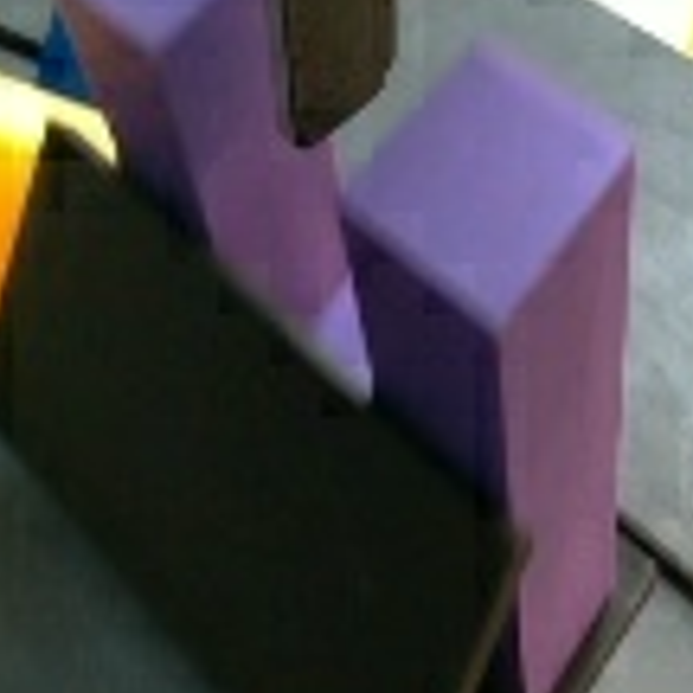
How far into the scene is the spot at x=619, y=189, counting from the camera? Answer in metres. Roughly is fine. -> About 0.14 metres from the camera.
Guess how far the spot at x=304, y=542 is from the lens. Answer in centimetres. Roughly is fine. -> 17 centimetres from the camera.
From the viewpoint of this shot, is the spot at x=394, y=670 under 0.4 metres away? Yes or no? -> yes
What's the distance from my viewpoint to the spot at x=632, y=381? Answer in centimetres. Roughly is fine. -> The spot at x=632, y=381 sits about 40 centimetres away.
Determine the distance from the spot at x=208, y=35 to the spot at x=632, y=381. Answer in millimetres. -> Estimated: 275 millimetres.
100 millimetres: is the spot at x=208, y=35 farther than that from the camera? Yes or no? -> yes
